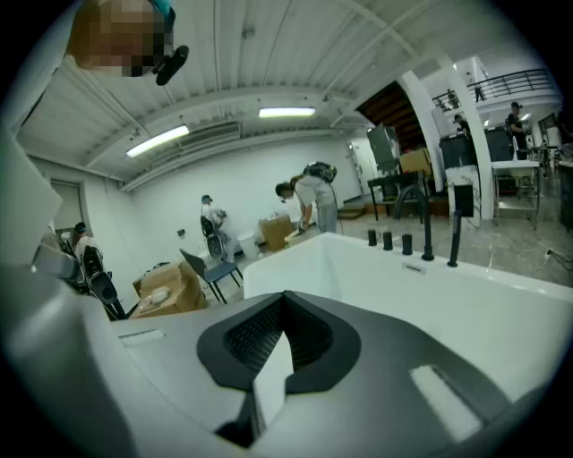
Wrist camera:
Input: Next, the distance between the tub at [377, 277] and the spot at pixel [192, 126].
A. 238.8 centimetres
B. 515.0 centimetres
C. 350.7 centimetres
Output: C
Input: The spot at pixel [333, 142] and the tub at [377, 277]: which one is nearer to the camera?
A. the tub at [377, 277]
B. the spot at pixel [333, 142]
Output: A
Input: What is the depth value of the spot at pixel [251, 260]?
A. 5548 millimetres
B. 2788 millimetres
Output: B
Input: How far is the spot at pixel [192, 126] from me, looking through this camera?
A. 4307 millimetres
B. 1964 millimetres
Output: B
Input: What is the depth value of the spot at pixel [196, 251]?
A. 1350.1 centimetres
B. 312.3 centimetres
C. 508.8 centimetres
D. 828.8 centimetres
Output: B
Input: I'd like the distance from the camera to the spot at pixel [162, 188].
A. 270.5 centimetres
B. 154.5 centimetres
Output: A
